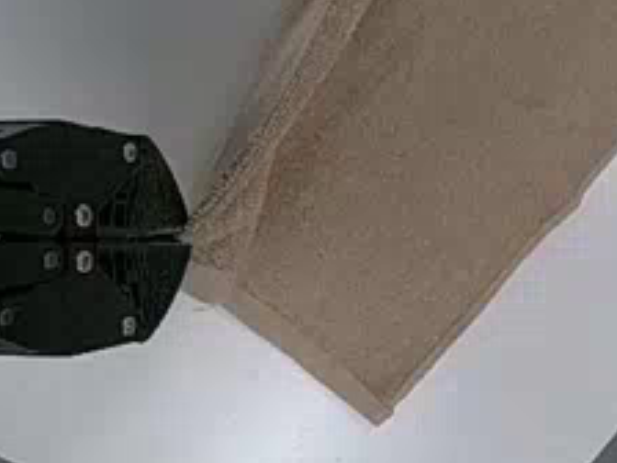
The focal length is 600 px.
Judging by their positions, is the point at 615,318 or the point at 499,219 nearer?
the point at 499,219

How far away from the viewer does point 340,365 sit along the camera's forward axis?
0.37 metres

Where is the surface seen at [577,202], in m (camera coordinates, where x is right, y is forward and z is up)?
(0.187, 0.396, 0.020)

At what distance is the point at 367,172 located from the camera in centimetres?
33.7

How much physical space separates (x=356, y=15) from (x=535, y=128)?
0.466 feet

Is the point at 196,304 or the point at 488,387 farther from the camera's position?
the point at 488,387

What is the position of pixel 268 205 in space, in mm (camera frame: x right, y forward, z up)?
(-20, 325, 14)

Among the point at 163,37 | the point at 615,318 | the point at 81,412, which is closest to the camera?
the point at 163,37

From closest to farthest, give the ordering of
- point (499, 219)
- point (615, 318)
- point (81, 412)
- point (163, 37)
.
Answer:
point (163, 37) < point (81, 412) < point (499, 219) < point (615, 318)

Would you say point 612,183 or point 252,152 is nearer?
point 252,152

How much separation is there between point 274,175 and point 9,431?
0.18 m

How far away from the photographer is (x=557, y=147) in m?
0.38

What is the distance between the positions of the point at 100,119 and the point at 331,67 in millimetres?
114

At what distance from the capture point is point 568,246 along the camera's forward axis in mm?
407

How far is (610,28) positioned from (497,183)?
0.411 feet

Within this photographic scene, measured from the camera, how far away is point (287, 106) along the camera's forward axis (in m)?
0.31

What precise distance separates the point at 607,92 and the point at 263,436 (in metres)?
0.31

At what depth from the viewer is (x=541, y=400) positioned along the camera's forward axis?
441 mm

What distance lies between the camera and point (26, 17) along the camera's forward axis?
10.58 inches

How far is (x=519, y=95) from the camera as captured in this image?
14.01 inches

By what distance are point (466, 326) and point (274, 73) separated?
8.23 inches

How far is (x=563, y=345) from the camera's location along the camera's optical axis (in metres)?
0.43

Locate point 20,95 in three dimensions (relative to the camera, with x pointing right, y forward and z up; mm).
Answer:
(-123, 276, 59)
